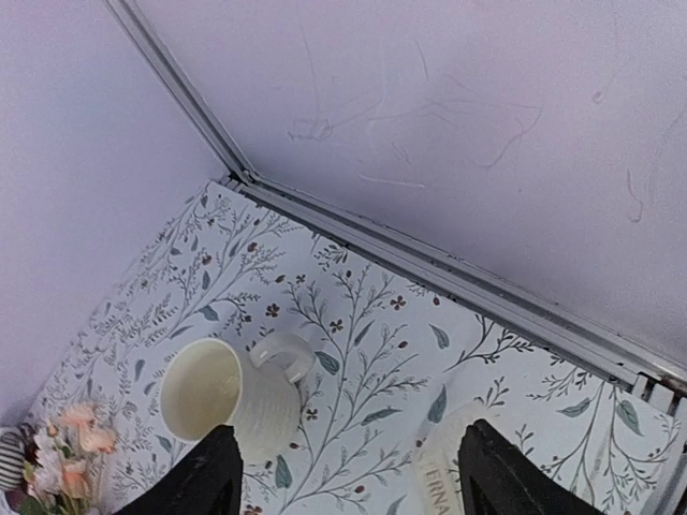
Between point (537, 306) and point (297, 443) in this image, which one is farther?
point (537, 306)

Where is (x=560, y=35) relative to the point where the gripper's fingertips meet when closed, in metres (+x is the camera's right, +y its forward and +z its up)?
(0.103, 0.040, 0.158)

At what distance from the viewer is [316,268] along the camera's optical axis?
1.291 feet

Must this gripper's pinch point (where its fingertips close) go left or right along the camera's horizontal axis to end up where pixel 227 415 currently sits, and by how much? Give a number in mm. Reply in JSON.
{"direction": "left", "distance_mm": 116}

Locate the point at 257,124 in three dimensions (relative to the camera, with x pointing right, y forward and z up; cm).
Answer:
(-11.8, 46.0, 17.4)

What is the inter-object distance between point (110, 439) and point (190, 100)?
487mm

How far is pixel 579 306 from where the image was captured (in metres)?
0.29

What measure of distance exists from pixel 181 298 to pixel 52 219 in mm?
246

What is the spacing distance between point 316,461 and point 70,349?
0.49 meters

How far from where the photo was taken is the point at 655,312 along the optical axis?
0.719 ft

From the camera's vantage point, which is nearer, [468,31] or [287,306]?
[468,31]

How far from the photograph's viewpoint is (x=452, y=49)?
18.7 cm

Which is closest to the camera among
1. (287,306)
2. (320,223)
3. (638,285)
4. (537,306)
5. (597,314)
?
(638,285)

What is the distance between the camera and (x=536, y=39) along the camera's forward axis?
0.14m

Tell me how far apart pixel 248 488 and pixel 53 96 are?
1.760 ft

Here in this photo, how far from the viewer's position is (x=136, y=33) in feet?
1.29

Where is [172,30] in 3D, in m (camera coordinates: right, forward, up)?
(-0.224, 0.376, 0.291)

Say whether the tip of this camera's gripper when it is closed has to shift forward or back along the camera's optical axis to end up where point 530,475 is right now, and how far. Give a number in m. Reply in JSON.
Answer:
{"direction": "back", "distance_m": 0.033}

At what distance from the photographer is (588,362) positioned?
0.835 ft

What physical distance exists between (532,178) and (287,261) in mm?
279

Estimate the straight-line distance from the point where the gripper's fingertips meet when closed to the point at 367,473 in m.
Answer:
0.20

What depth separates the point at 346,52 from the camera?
0.25 meters

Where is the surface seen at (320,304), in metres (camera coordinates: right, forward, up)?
(-0.025, 0.366, -0.049)

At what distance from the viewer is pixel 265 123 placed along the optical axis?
0.44m

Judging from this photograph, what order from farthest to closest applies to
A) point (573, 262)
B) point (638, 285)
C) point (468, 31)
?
1. point (573, 262)
2. point (638, 285)
3. point (468, 31)

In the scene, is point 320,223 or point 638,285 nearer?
point 638,285

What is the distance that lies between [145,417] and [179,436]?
0.566 feet
